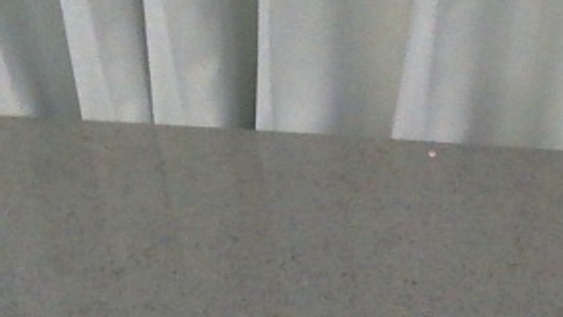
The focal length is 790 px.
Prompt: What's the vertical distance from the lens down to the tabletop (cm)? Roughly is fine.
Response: It's 31 centimeters up.

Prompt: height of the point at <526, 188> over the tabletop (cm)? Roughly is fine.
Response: Its height is 0 centimeters.

